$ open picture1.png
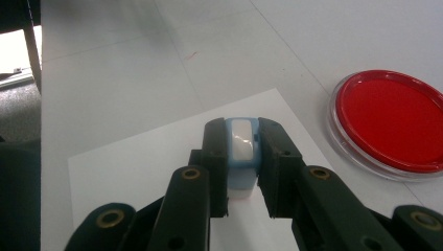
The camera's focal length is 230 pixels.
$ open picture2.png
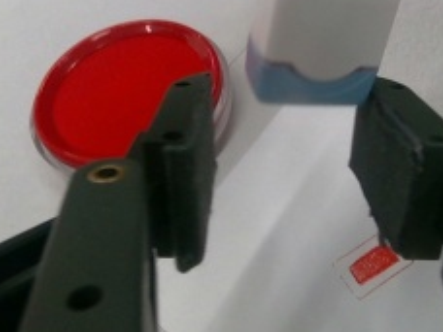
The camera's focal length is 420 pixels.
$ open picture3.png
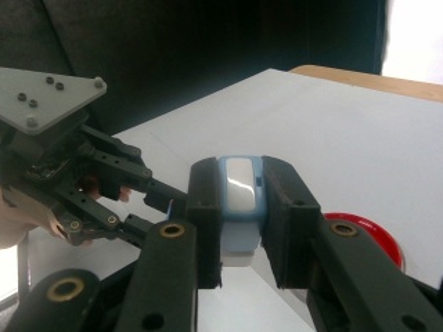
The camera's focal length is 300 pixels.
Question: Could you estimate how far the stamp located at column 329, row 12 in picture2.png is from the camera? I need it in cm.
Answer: It's 8.1 centimetres away.

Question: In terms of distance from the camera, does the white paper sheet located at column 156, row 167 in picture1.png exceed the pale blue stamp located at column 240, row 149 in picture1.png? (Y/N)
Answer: Y

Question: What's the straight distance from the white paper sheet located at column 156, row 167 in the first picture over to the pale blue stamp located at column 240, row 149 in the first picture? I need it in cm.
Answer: That's roughly 7.0 centimetres.

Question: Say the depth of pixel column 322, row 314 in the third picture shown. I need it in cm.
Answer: Pixel column 322, row 314 in the third picture shown sits about 6.8 centimetres away.

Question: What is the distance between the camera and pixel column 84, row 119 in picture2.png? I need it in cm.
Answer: 16.4 centimetres from the camera.

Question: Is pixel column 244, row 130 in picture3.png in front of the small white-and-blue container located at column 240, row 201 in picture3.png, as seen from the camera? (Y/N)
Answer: N

